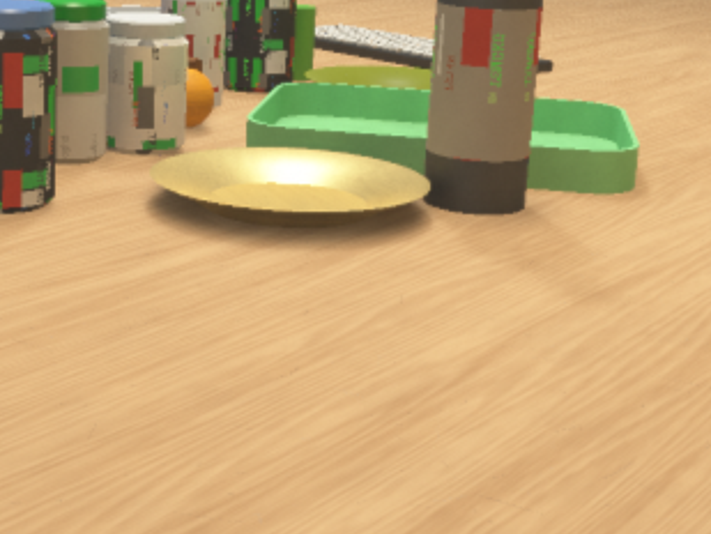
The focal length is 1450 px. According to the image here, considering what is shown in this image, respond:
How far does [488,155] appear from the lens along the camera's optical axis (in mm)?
1069

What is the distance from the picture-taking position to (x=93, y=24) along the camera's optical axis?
3.715 ft

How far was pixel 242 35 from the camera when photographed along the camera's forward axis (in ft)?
4.96

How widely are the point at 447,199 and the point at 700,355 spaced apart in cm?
31.0

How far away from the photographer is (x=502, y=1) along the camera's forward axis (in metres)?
1.04

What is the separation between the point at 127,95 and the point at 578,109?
44.0 centimetres

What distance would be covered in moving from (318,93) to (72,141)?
0.33 m

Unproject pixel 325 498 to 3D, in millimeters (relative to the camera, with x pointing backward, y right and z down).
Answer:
(-606, -13, 94)

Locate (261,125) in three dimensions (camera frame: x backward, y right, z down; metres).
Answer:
(-1.188, -0.077, -0.116)

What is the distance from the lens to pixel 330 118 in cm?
139.9

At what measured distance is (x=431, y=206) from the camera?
3.602 ft

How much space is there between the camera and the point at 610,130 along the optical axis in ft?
4.49

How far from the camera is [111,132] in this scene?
1.20 meters

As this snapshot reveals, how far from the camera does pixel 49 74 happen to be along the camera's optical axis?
3.243 ft

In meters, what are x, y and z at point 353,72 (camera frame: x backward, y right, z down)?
(-1.590, -0.002, -0.212)
